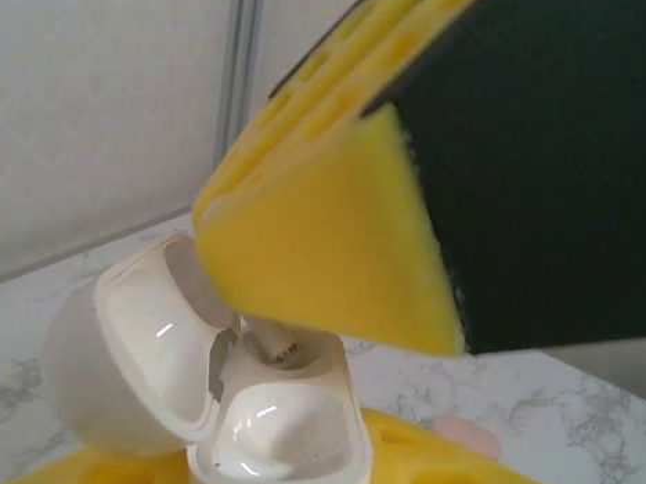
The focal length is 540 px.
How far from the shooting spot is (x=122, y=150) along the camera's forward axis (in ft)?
2.287

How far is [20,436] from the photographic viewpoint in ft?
1.291

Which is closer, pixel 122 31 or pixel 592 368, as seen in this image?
pixel 122 31

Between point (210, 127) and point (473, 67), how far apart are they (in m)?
0.825

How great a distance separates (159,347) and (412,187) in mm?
38

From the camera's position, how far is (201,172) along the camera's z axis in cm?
86.9

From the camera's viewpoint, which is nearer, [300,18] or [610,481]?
[610,481]

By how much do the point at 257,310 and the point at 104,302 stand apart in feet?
0.082

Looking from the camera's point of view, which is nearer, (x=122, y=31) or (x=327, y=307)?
(x=327, y=307)

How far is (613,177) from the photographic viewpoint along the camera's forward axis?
66 mm

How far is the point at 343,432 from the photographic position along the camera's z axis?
6.5 centimetres

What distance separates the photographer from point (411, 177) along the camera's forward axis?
2.46 inches

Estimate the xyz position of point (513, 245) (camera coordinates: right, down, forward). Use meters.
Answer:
(0.023, 0.001, 0.067)

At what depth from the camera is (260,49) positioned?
32.22 inches

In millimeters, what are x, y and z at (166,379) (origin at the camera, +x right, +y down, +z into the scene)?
(-20, 17, 66)

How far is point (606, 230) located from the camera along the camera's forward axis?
2.71 inches

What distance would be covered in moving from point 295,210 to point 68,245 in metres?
0.677
